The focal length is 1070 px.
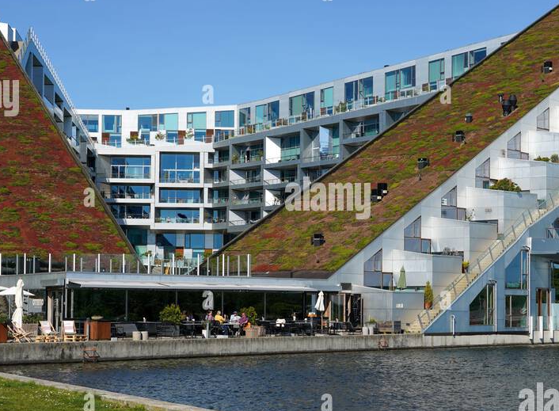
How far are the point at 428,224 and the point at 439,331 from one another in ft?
25.0

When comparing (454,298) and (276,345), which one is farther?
(454,298)

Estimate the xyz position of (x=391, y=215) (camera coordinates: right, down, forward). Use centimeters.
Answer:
(634, 58, 6013)

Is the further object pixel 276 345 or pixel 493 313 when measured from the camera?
pixel 493 313

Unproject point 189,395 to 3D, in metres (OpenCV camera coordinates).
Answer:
(-2.30, 4.87, 27.35)

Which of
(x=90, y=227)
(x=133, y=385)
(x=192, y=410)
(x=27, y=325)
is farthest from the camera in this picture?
(x=90, y=227)

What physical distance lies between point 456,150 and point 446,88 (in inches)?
564

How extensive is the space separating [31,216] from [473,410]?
1830 inches

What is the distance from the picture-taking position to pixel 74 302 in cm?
4796

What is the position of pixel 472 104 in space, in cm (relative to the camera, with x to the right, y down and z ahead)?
(1354, -712, 7457)

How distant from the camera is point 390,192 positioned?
6468 cm

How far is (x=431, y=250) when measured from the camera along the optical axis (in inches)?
2323

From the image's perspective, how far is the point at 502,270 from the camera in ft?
189

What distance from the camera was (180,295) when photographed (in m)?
50.9

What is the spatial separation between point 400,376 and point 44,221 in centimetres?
3736

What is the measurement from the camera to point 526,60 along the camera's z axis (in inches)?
3062

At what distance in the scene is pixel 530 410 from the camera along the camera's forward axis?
2466cm

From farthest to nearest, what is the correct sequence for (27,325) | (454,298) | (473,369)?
(454,298) → (27,325) → (473,369)

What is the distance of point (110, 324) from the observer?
43.6 m

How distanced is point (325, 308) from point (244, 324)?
6.55m

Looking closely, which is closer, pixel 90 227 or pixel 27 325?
pixel 27 325

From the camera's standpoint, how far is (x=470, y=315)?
55.8 m

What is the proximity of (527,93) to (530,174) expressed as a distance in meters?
11.0
